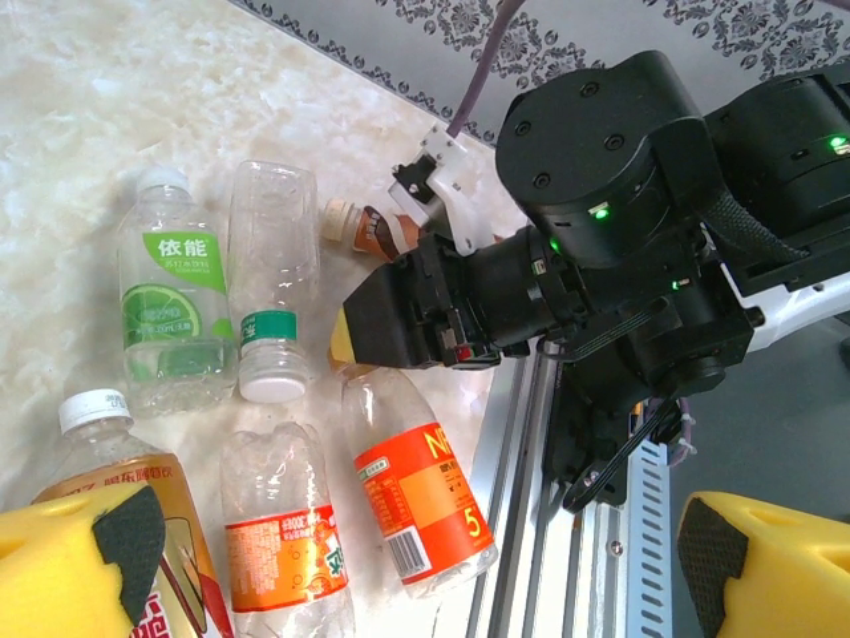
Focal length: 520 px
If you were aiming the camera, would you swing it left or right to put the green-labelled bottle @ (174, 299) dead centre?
Left
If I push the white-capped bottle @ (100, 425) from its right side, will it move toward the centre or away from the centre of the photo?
Away from the centre
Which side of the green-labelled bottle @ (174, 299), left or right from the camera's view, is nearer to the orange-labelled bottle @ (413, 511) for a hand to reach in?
Right
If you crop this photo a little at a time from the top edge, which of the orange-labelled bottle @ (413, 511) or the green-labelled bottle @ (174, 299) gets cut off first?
The green-labelled bottle
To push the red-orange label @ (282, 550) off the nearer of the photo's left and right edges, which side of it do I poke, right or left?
Right
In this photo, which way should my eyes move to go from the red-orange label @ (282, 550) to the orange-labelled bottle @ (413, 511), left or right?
Right
